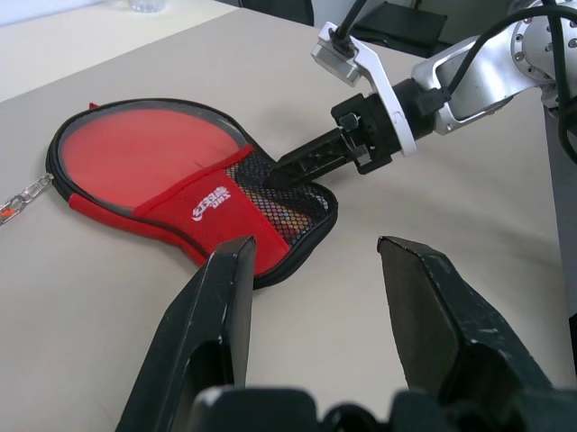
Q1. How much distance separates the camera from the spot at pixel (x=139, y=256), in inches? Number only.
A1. 10.3

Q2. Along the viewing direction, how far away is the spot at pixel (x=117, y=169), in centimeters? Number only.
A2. 30.3

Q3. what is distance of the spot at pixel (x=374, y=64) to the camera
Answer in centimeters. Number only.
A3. 25.5

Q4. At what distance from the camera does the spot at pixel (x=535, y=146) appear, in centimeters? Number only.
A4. 45.7

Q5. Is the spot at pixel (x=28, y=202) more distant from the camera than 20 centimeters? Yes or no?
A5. yes

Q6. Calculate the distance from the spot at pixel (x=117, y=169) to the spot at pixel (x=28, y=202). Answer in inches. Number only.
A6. 2.8

